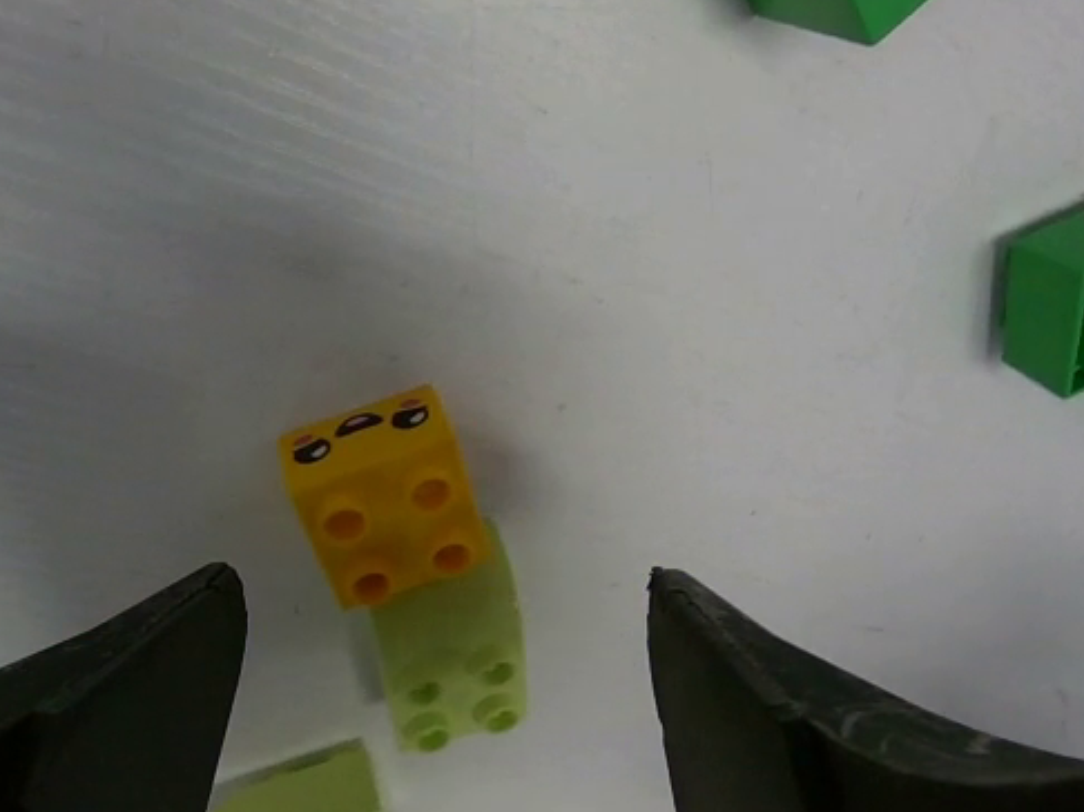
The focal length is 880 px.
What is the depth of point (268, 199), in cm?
14.2
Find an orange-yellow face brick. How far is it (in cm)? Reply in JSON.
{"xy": [380, 485], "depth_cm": 15.6}
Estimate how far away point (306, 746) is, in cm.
22.1
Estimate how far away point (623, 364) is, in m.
0.180
